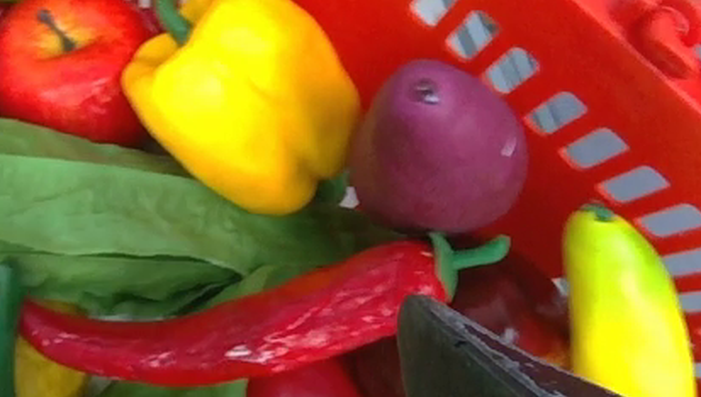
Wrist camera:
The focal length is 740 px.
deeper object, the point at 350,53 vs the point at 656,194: the point at 350,53
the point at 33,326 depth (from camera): 239 millimetres
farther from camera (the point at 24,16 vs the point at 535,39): the point at 24,16
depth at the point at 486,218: 221 millimetres
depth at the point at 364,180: 226 millimetres
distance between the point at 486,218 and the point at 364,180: 36 millimetres
